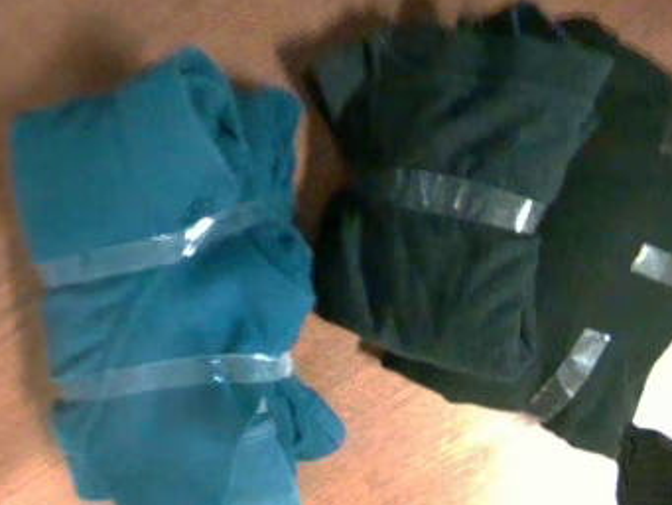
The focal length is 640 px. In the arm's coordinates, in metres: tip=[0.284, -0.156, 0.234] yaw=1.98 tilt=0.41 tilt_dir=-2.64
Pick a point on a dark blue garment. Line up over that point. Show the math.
Dark blue garment: at (142, 158)
Going straight down, the gripper lands at: (281, 314)
Offset right in the image ≈ -0.055 m
Offset up in the image ≈ 0.063 m
Image right, in the arm's axes = (cos(yaw), sin(yaw)) = (cos(1.98), sin(1.98)) = (-0.398, 0.917)
Image up, in the arm's axes = (-sin(yaw), cos(yaw)) = (-0.917, -0.398)
Move = offset right · image right + offset up · image up = -0.055 · (-0.398, 0.917) + 0.063 · (-0.917, -0.398) = (-0.036, -0.076) m
New position = tip + move = (0.284, -0.156) + (-0.036, -0.076) = (0.248, -0.232) m
Distance to move = √((-0.036)² + (-0.076)²) = 0.084 m
Lined up before moving (within 0.02 m)? 0.084 ≥ 0.02, so no
